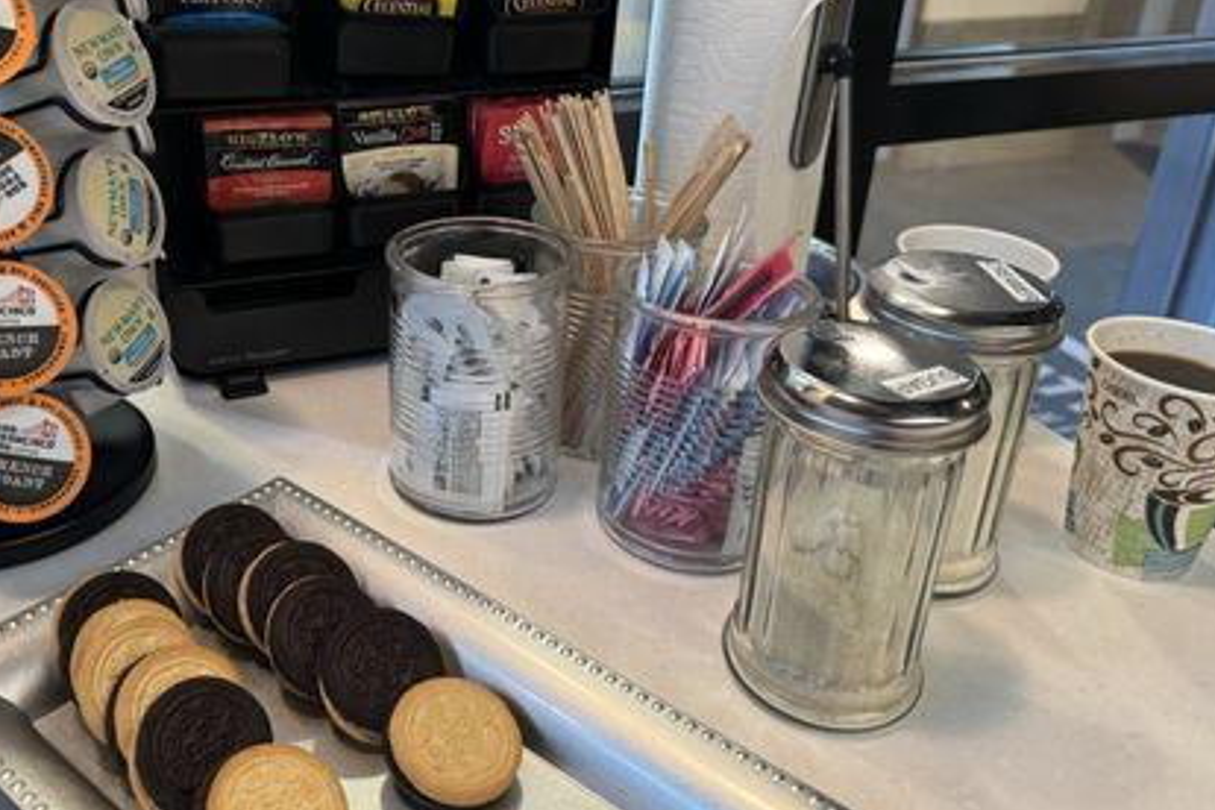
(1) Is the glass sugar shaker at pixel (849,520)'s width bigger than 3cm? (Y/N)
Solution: Y
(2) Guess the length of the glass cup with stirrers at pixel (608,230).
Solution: 14.8cm
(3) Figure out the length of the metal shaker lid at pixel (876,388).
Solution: 7.1cm
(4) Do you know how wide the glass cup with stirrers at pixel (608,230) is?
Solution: 6.7cm
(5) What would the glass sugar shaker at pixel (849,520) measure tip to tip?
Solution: 13.1cm
